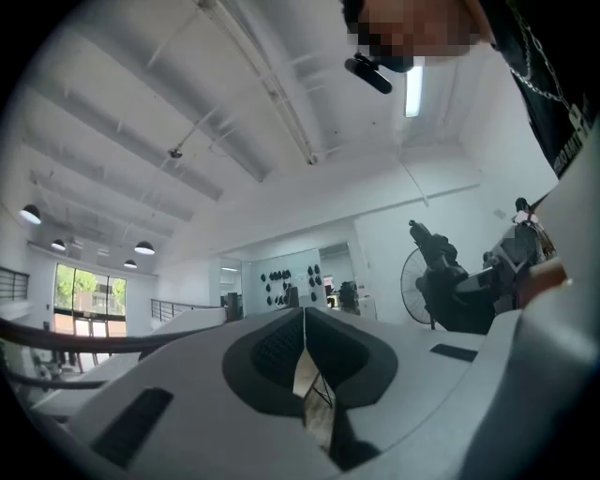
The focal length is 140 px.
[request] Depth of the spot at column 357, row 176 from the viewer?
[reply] That's 2021mm.
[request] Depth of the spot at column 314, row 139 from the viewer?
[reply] That's 1922mm.
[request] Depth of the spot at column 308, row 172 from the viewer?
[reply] That's 2396mm.
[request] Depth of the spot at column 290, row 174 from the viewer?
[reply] That's 2550mm.
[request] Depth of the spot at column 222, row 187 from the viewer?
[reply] That's 2974mm.
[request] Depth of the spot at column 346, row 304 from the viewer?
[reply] That's 4965mm.
